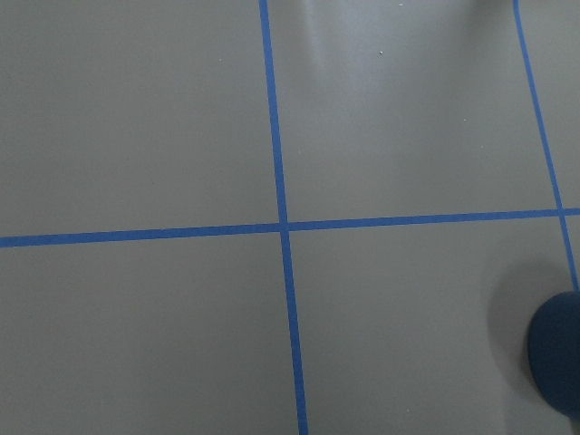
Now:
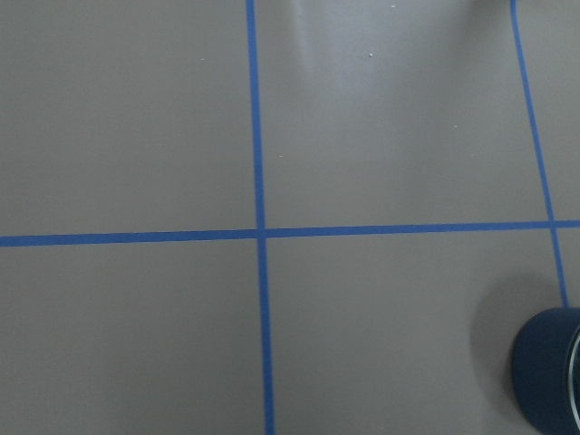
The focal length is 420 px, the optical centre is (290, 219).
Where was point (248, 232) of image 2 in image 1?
[271, 226]
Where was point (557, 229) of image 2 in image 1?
[566, 217]
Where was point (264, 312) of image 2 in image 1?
[289, 302]
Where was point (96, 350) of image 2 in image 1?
[131, 343]
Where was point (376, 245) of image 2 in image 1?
[394, 235]
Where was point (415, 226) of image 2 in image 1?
[430, 216]
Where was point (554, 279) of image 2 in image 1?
[564, 264]
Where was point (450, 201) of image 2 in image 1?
[463, 192]
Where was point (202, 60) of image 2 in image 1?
[221, 61]
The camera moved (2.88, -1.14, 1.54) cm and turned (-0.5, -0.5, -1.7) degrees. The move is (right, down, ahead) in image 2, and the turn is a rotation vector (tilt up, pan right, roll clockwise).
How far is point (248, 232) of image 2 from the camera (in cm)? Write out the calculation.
Same point in image 1: (271, 226)
Lens distortion: small
Without the rotation = (271, 226) rotated by (0.5, 0.5, 1.7) degrees = (275, 222)
Disparity in x = 275 − 248 = 27 px
Pixels from centre = 275 − 290 = -15 px
Depth = (focal length × move right − pixels from centre × move ahead) ÷ disparity = (420 × 2.88 − (-15) × 1.54) ÷ 27 = (1209.6 − (-23.1)) ÷ 27 = 1232.7 ÷ 27 = 45.7 cm
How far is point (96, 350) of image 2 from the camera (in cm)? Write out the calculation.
Same point in image 1: (131, 343)
Lens distortion: small
Without the rotation = (131, 343) rotated by (0.5, 0.5, 1.7) degrees = (132, 334)
Disparity in x = 132 − 96 = 36 px
Pixels from centre = 132 − 290 = -158 px
Depth = (focal length × move right − pixels from centre × move ahead) ÷ disparity = (420 × 2.88 − (-158) × 1.54) ÷ 36 = (1209.6 − (-243.32)) ÷ 36 = 1452.92 ÷ 36 = 40.4 cm
